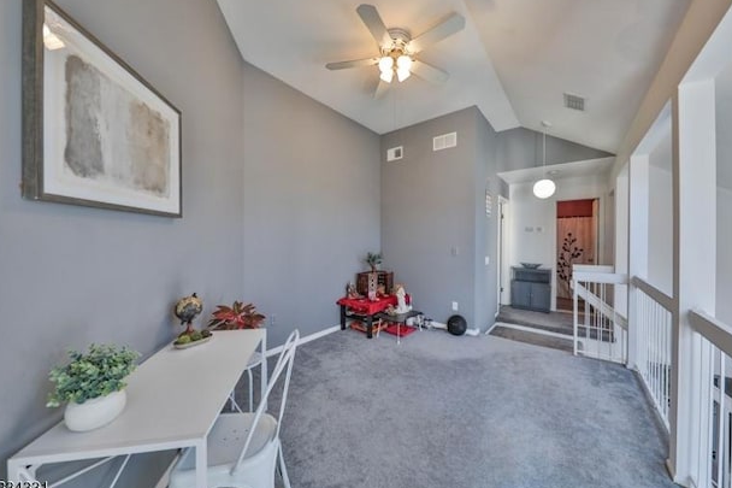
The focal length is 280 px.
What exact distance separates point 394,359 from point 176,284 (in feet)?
7.23

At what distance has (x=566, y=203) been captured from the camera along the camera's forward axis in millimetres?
5363

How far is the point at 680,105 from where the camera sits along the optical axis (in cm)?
152

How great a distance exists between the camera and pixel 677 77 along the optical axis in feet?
5.12

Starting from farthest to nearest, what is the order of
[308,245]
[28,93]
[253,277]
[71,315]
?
[308,245] → [253,277] → [71,315] → [28,93]

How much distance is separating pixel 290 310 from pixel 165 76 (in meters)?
2.48

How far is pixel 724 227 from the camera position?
3124 mm

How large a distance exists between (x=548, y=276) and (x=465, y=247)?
2349 millimetres

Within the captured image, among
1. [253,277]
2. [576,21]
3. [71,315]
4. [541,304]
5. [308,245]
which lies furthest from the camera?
[541,304]

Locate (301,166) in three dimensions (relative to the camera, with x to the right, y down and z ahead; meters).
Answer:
(-0.79, -0.96, 3.53)

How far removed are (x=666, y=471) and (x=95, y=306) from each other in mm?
3045

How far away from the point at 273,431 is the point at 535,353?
3045mm

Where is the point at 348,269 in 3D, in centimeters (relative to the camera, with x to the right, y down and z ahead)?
(-25, 37, 422)

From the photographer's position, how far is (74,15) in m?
1.09

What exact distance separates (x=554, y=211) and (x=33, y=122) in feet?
21.2

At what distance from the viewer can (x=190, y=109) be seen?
196 cm

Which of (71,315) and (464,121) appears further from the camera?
(464,121)

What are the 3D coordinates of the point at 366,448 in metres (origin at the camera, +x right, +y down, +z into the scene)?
(0.01, 1.29, 1.80)

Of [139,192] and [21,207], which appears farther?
[139,192]

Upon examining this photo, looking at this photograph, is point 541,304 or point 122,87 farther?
point 541,304

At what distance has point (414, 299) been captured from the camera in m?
4.37

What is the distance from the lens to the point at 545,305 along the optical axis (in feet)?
16.7

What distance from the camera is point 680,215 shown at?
1.55 m
